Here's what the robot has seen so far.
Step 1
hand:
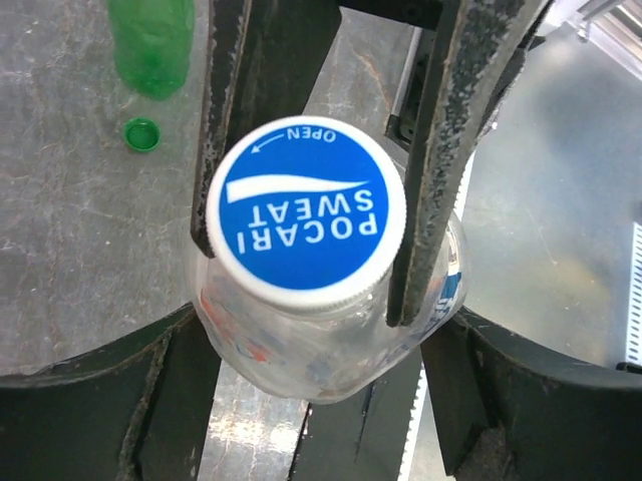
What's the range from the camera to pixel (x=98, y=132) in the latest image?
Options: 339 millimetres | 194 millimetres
339 millimetres
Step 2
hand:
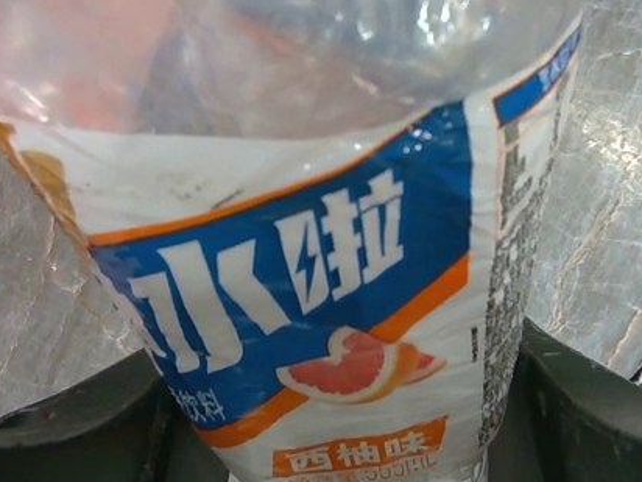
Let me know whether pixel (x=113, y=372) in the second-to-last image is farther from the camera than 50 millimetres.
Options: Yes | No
Yes
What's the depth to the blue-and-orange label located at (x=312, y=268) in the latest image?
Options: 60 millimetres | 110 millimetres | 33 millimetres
60 millimetres
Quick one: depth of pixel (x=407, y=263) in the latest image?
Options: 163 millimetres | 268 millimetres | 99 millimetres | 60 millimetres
60 millimetres
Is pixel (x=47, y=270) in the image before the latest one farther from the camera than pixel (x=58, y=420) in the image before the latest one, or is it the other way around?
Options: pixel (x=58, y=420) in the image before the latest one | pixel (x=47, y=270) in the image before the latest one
pixel (x=47, y=270) in the image before the latest one
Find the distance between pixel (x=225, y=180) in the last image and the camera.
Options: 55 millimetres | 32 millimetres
55 millimetres
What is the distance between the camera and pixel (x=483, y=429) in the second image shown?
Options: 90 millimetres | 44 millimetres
90 millimetres
